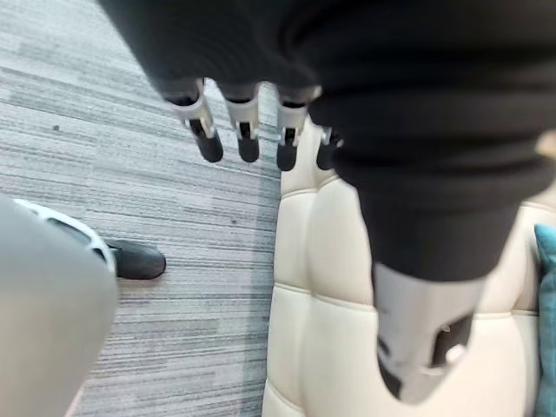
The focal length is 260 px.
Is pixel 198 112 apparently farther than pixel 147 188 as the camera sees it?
No

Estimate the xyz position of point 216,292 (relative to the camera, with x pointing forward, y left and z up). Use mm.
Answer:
(599, 155, -173)

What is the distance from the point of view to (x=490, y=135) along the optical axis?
4.7cm

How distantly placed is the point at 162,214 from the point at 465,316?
598mm

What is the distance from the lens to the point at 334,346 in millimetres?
389

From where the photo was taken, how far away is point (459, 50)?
0.136 feet

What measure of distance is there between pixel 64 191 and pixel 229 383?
0.52 m

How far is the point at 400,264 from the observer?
66mm

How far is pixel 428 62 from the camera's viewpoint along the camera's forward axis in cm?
4.4

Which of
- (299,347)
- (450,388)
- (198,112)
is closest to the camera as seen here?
(198,112)

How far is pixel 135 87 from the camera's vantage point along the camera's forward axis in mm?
595

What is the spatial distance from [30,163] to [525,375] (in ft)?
2.97

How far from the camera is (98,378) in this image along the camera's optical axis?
48.9cm

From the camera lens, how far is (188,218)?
598mm

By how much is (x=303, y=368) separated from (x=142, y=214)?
1.451 ft

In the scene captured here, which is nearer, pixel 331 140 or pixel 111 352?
pixel 331 140

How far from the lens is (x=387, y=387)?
95 millimetres

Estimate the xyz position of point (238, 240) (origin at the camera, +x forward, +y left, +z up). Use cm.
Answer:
(63.8, 11.3, -5.7)

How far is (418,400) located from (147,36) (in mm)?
139

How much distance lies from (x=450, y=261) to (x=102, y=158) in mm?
650

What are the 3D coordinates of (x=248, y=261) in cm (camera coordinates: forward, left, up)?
(64.1, 9.0, -10.9)

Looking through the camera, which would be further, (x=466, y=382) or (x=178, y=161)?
(x=178, y=161)

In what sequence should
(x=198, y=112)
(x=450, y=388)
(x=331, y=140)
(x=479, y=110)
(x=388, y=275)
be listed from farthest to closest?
1. (x=450, y=388)
2. (x=331, y=140)
3. (x=198, y=112)
4. (x=388, y=275)
5. (x=479, y=110)
